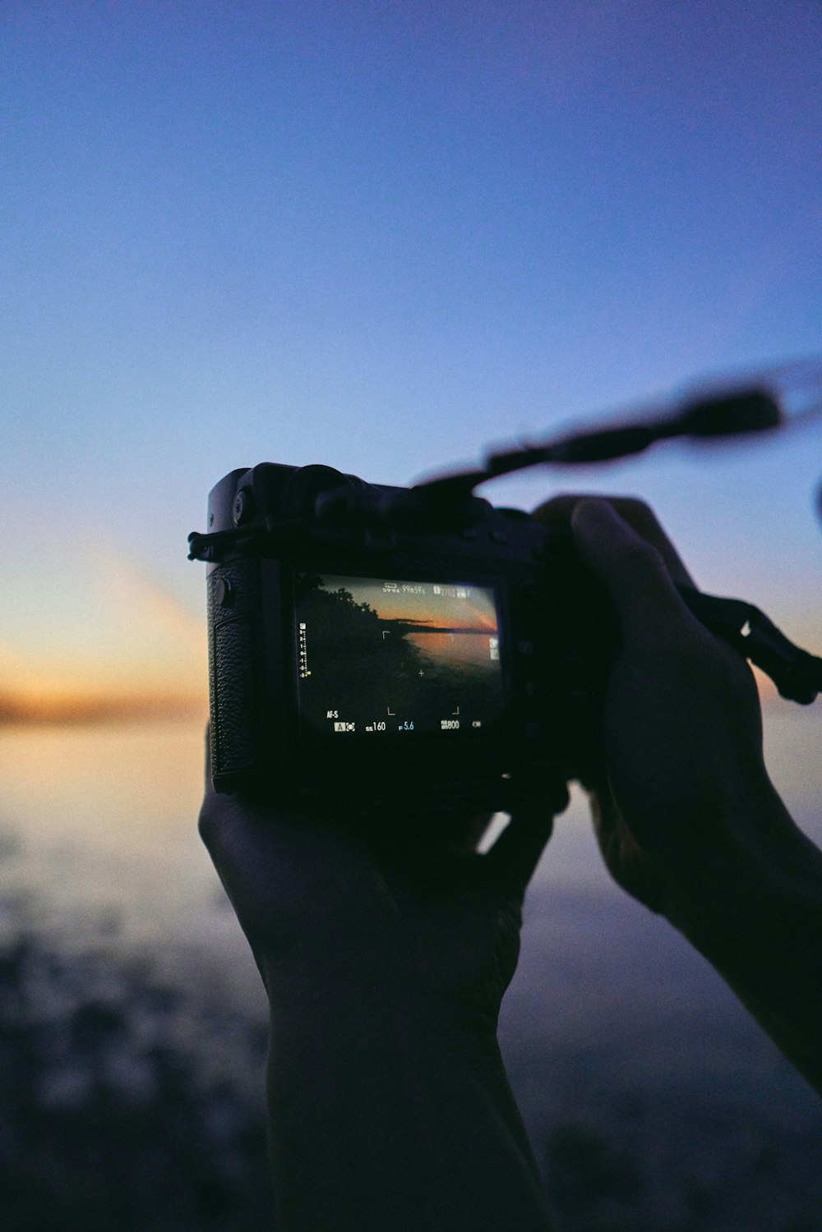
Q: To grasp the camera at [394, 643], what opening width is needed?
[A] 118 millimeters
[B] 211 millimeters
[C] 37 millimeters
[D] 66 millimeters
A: [A]
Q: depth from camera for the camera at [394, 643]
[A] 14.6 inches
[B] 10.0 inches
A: [B]
